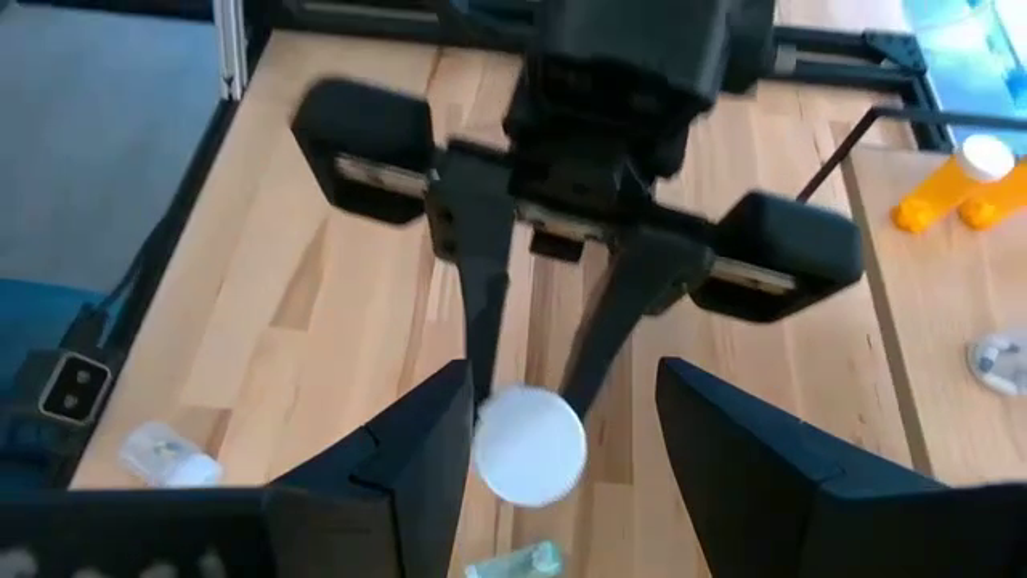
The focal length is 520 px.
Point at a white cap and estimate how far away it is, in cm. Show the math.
Location: (530, 447)
Opposite edges: (516, 503), (544, 389)
Apparent span = √((544 − 516)² + (503 − 389)²) = 117 px
Physical span ≈ 2.8 cm
Distance from the camera = focal length × physical span ÷ apparent span = 520 × 2.8 ÷ 117 = 12.4 cm
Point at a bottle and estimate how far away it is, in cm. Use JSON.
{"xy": [982, 161], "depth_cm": 27.5}
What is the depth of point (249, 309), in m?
0.43
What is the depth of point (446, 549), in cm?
8.4
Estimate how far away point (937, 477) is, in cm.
25.7
